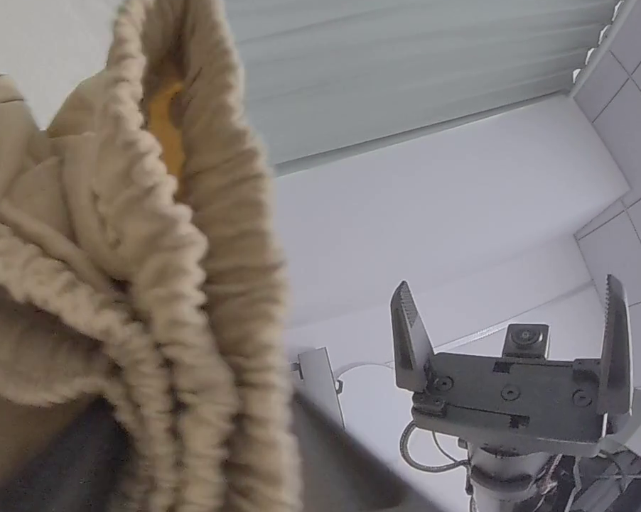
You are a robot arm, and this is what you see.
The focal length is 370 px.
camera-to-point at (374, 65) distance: 155 centimetres
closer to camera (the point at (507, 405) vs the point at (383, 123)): the point at (507, 405)
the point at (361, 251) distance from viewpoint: 225 centimetres
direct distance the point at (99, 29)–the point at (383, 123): 171 centimetres
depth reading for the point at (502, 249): 236 centimetres
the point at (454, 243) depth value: 233 centimetres
